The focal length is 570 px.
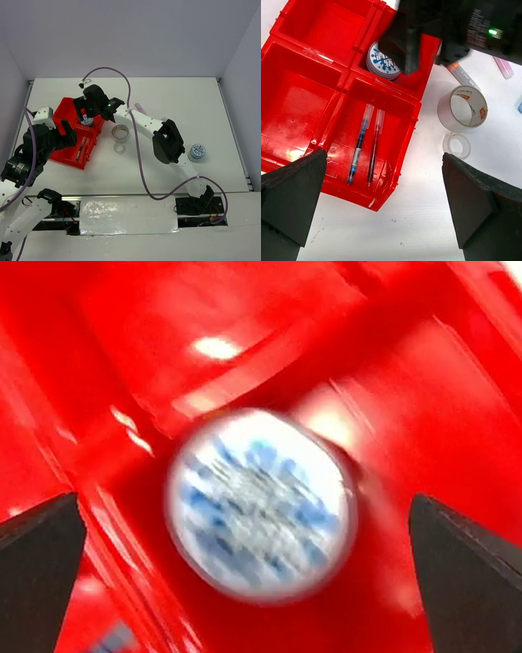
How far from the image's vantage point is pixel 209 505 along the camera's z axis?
196mm

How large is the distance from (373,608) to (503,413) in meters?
0.101

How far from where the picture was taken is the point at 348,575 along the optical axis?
0.835ft

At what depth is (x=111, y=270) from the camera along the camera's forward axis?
28.1cm

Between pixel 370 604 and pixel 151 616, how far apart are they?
0.337 feet

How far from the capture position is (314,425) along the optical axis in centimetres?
25.9

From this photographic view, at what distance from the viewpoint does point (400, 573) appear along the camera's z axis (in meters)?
0.250

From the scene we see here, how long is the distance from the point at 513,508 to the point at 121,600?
0.536 feet

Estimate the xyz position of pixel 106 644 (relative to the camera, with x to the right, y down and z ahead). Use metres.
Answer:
(-0.074, 0.090, 0.277)

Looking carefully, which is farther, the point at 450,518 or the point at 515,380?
the point at 515,380

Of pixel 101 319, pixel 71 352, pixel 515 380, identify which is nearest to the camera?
pixel 515 380

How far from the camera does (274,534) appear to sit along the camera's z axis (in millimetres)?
191

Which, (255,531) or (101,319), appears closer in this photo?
(255,531)

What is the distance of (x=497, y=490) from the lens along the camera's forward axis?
0.242 meters

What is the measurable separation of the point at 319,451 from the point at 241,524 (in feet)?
0.118

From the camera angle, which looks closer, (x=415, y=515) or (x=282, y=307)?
(x=415, y=515)

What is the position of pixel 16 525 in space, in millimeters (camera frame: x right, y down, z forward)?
(-50, 14, 118)

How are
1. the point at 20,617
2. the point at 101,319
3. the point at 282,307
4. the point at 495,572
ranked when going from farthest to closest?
the point at 101,319 > the point at 282,307 > the point at 20,617 > the point at 495,572

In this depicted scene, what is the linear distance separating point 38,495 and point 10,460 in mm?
24

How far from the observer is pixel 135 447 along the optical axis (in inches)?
7.81

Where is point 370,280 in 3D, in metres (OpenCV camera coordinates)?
(0.036, -0.057, 0.183)

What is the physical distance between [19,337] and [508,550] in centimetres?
18.8

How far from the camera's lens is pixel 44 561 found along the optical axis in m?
0.125
